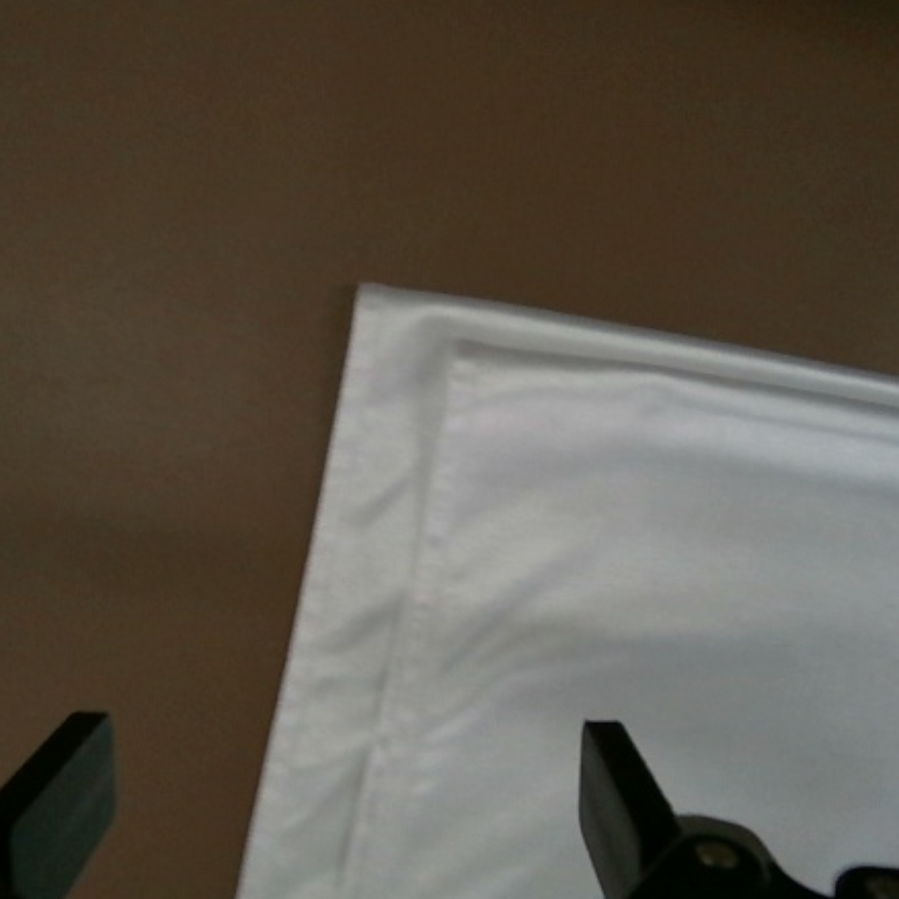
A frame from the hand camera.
Tell the distance of the fingers tips to the cloth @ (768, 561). Report lengths in mm. Roughly is fine. Leave out the unit. 227
